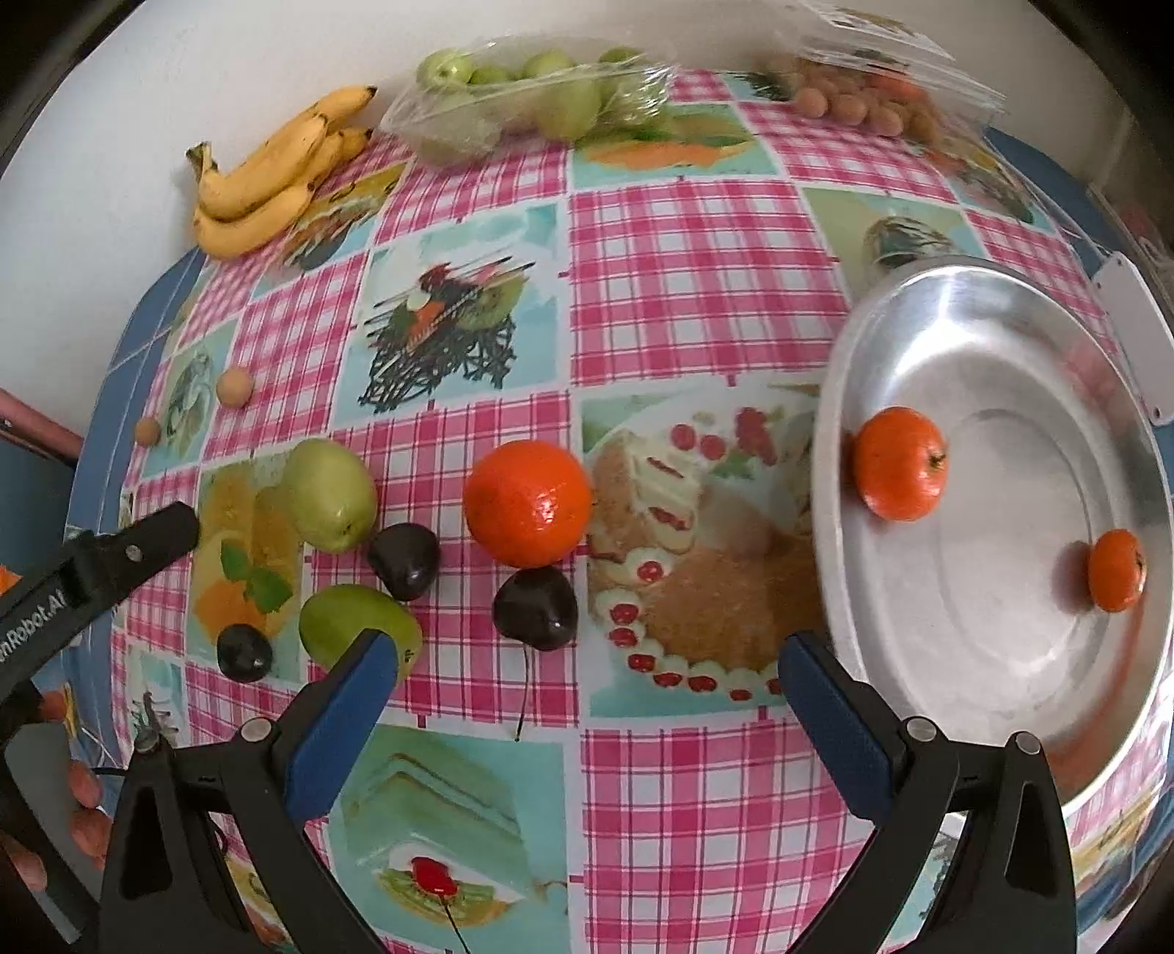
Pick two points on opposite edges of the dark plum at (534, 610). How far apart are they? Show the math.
Actual span ≈ 2.7 cm
Edges: (492, 618), (576, 604)
Span in the image = √((576 − 492)² + (618 − 604)²) = 85 px
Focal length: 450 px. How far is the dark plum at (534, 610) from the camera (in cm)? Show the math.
Depth = focal length × actual span ÷ span in the image = 450 × 2.7 ÷ 85 = 14.3 cm
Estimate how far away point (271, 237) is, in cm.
26.9
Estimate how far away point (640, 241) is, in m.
0.18
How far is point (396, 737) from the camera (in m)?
0.15
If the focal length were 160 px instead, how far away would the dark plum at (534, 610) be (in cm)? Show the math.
Depth = focal length × actual span ÷ span in the image = 160 × 2.7 ÷ 85 = 5.1 cm
